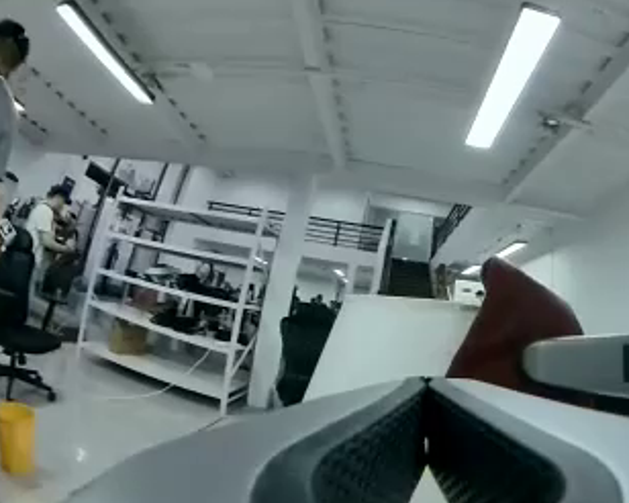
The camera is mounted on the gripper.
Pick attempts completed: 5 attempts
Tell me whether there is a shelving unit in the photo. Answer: Yes, there is a white shelving unit standing on the left side of the room.
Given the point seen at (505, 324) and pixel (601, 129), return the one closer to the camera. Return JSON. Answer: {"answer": "point seen at (505, 324)"}
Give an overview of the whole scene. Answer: The photo shows a large indoor workspace with a white ceiling, long bright lights and a railing on an upper level in the background. White shelves holding assorted items stand on the left, near a black office chair, a yellow bin and some people. In the foreground are the gripper's grey jaws with dark textured pads, next to a dark red object on the right.
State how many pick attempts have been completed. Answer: 5 pick attempts have been completed.
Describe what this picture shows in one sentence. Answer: A gripper's-eye view of a bright, white-walled workspace with metal shelving, office chairs, a few people on the left and a dark red object near the gripper.
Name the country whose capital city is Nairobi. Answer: Nairobi is the capital of Kenya.
